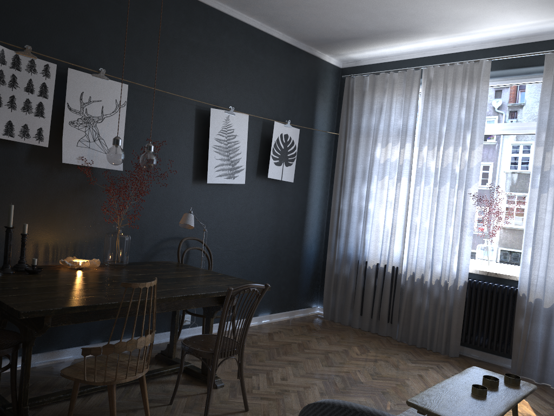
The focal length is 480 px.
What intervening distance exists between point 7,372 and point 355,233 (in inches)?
137

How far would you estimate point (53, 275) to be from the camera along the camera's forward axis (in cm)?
292

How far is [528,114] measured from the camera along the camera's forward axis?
453 centimetres

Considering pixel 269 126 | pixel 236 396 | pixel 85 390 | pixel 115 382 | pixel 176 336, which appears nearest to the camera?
pixel 115 382

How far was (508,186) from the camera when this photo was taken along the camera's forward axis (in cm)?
461

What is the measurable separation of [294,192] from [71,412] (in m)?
3.39

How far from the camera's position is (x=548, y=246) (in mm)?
4023

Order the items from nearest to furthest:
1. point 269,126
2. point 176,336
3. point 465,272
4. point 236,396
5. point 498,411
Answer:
point 498,411
point 236,396
point 176,336
point 465,272
point 269,126

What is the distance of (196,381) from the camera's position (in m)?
3.34

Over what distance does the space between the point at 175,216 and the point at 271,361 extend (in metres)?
1.46

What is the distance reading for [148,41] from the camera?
3794 millimetres

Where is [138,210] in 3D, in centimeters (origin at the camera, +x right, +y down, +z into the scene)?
(-112, -4, 386)

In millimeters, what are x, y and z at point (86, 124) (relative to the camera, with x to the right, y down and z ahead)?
(-1346, -644, 3385)

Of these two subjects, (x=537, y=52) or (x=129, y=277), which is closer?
(x=129, y=277)

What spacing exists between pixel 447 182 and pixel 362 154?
1.01 metres

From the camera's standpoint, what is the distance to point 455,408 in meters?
1.92

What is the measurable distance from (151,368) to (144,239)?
103 cm

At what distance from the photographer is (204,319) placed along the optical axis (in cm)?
422

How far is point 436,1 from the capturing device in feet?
12.5

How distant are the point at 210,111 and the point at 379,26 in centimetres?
176

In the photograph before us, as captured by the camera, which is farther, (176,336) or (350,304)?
(350,304)

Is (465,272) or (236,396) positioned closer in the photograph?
(236,396)

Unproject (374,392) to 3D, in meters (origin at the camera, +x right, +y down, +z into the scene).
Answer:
(0.70, 1.27, 3.45)
